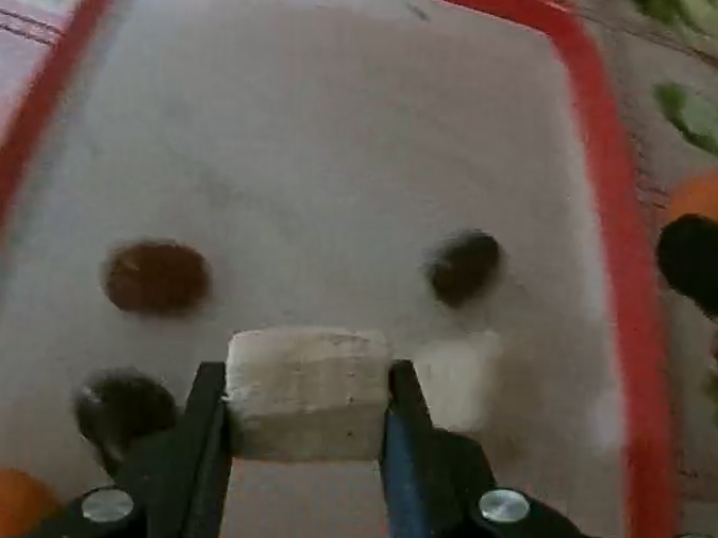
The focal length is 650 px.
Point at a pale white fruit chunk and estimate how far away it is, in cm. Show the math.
Pixel: (309, 392)
Endpoints: (227, 392), (387, 396)
Size in the image = √((387 - 227)² + (396 - 392)²) = 160 px
Actual size ≈ 2.7 cm
Depth = focal length · actual size / size in the image = 650 · 2.7 / 160 = 11.0 cm
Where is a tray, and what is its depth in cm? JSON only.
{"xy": [302, 105], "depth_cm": 24.0}
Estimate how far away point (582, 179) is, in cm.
23.7
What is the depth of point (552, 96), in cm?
26.6
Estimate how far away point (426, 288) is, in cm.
20.4
